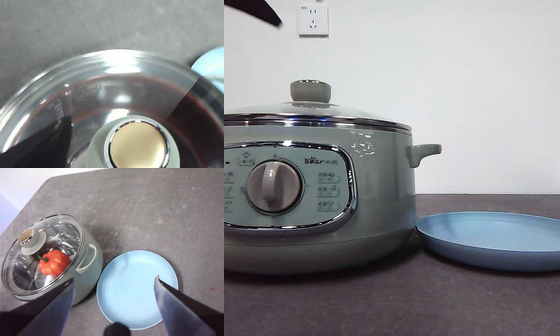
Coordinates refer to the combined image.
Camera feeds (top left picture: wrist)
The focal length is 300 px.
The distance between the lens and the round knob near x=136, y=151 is 8.2 inches.
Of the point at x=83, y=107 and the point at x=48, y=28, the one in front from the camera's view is the point at x=83, y=107.
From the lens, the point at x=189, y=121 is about 12.8 inches away.
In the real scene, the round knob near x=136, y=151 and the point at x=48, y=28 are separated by 13.5 inches, point to point.
